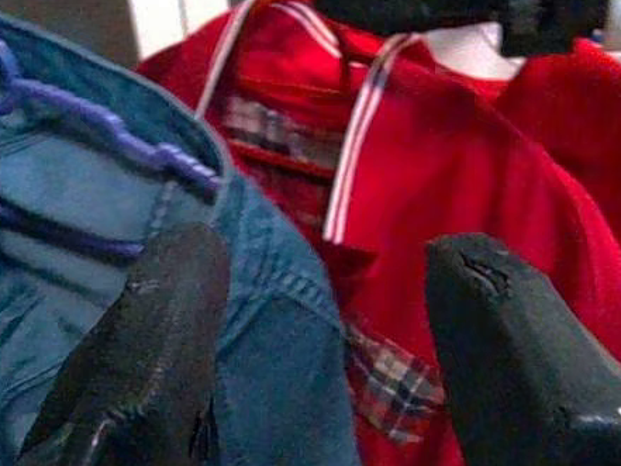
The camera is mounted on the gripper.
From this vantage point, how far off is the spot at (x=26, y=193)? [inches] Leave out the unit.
10.2
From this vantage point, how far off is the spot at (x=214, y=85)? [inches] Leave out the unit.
13.2
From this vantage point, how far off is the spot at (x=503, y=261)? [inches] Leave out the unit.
3.3
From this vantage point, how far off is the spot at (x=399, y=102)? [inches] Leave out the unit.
11.7
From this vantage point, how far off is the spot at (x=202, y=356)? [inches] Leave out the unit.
3.0
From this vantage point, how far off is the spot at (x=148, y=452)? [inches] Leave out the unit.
2.4
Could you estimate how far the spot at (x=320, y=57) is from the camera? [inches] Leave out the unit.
13.5
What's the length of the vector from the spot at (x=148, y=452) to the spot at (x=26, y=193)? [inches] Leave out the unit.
9.1
